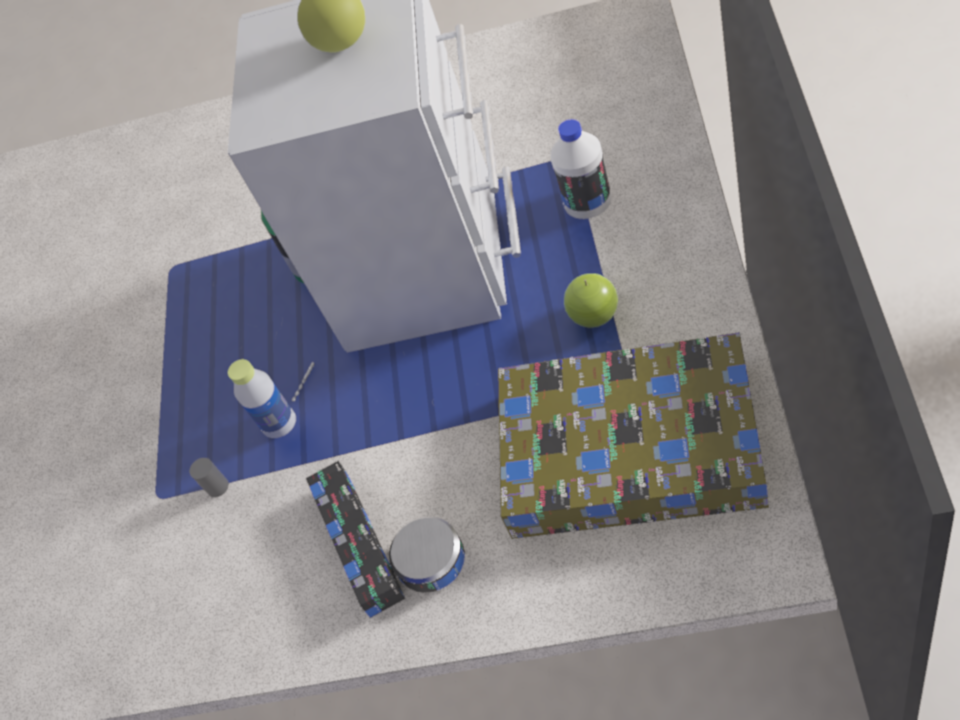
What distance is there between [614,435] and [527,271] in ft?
1.111

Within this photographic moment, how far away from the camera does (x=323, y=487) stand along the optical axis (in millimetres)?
1390

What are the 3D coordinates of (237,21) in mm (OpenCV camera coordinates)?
(-751, -1048, 3504)

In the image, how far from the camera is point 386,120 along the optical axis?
4.041ft

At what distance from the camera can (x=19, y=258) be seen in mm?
1846

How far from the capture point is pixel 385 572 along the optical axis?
130.1 cm

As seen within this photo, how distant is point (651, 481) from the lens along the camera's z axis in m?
1.260

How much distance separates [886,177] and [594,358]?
56.52 inches

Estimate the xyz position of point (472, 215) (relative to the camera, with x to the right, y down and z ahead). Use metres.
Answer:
(-0.009, -0.176, 1.378)

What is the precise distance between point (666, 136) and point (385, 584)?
775 millimetres

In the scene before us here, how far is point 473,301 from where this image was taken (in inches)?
58.58

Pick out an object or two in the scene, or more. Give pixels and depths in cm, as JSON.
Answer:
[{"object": "cylinder", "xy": [209, 477], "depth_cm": 143.4}]

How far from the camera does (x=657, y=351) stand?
135.8 centimetres

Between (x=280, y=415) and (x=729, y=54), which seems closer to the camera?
(x=280, y=415)

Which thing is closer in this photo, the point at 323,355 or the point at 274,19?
the point at 274,19

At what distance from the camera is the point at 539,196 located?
5.358ft

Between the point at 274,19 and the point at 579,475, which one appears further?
the point at 274,19

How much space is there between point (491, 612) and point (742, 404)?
0.370m
